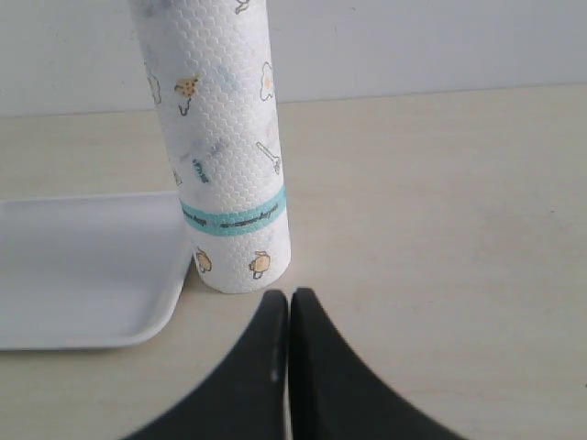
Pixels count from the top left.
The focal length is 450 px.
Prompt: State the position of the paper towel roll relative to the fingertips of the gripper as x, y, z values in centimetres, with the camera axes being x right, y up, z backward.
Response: (-4.9, 11.9, -13.7)

